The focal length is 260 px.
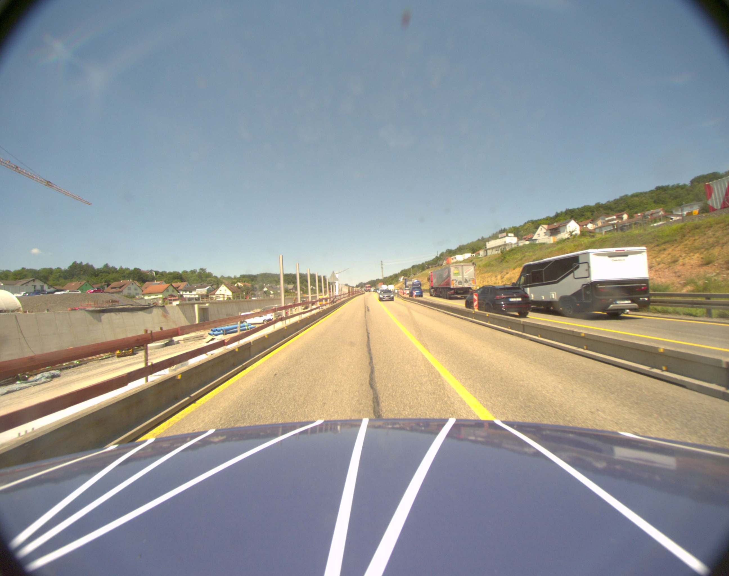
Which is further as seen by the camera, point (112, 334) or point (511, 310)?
point (112, 334)

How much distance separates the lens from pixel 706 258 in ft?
44.9

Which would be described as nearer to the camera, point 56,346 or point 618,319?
point 618,319

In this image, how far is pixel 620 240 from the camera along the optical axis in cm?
2190

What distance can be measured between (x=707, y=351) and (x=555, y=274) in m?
5.97

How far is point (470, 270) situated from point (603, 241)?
12450 mm

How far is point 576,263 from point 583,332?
351cm

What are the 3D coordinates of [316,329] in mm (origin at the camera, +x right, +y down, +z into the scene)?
(-2137, 1680, 11167)

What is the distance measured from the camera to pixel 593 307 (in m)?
9.57

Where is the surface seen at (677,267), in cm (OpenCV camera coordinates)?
(1813, -134, 1487)

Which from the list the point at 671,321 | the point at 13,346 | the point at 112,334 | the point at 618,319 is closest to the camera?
the point at 671,321

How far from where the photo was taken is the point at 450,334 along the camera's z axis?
350 inches

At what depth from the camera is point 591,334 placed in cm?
797

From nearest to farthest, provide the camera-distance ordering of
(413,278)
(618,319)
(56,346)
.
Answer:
(618,319) < (56,346) < (413,278)

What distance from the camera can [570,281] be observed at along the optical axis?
419 inches

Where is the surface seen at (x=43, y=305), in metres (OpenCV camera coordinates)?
(-60.61, 2.68, 48.08)

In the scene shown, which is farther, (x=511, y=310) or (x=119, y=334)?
(x=119, y=334)

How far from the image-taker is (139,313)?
103ft

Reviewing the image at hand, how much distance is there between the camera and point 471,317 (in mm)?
10759

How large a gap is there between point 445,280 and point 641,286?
19947 millimetres

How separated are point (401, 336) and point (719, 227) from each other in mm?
21715

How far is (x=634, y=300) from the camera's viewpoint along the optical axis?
29.1 feet

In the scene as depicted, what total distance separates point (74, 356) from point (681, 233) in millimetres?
46663
